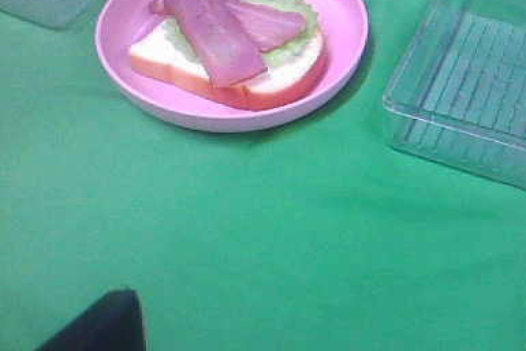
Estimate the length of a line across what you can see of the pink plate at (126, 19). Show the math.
Real size ≈ 20.1 cm
Edge pixels: (96, 38), (365, 38)
Size in the image = 365 − 96 = 269 px
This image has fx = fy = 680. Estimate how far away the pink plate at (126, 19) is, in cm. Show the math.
Distance from the camera = focal length × real size / size in the image = 680 × 20.1 / 269 = 50.8 cm
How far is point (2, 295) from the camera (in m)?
0.401
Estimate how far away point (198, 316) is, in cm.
39.2
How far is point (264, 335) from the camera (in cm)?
38.5
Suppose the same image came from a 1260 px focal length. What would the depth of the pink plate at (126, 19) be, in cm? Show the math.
Distance from the camera = focal length × real size / size in the image = 1260 × 20.1 / 269 = 94.1 cm
